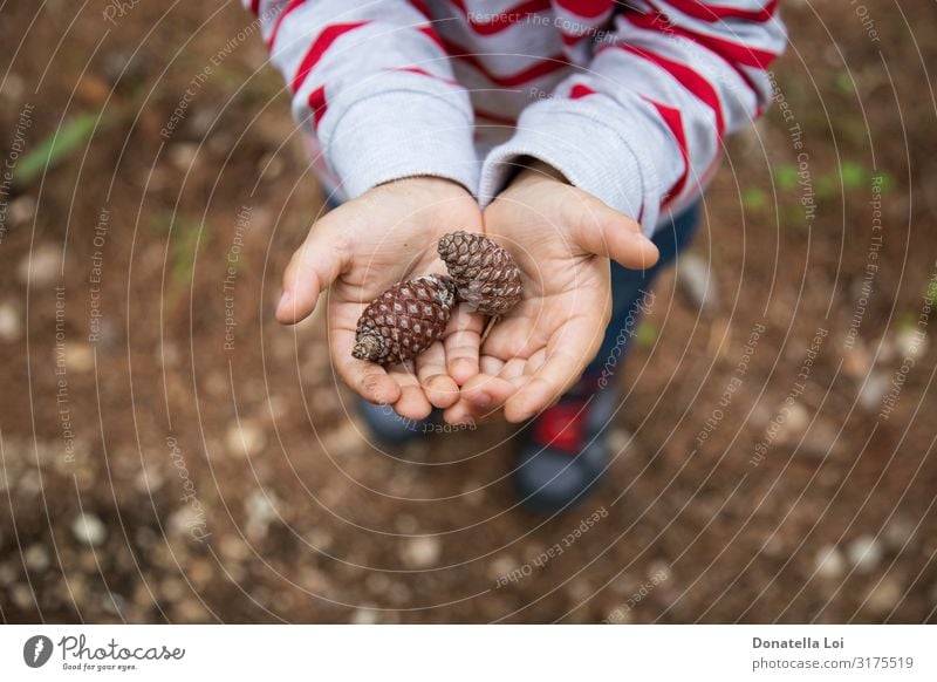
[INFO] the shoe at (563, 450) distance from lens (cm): 115.6
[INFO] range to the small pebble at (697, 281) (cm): 121.3
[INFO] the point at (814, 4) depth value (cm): 130.1
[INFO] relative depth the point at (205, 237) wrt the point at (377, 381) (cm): 38.8
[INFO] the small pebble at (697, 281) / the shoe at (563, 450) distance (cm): 21.8
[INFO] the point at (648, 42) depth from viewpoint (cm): 87.5
